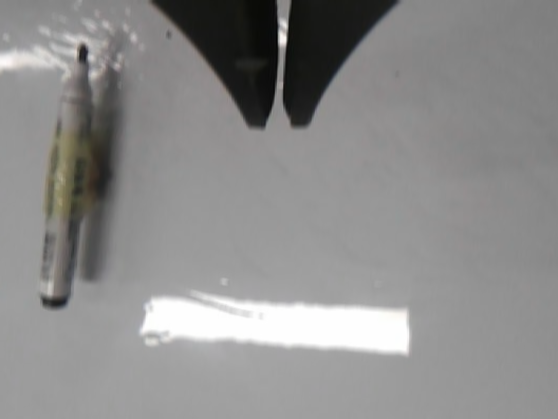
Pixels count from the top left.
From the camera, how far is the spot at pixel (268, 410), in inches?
9.7 inches

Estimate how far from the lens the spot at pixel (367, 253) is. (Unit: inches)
8.9 inches

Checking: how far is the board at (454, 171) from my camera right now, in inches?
8.4 inches

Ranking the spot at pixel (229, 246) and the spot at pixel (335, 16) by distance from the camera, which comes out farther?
the spot at pixel (229, 246)

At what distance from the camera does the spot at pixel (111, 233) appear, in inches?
10.4 inches

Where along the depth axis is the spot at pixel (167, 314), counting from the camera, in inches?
10.2 inches

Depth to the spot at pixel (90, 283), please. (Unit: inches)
10.7 inches

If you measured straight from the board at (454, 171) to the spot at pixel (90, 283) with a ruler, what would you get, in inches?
7.4 inches

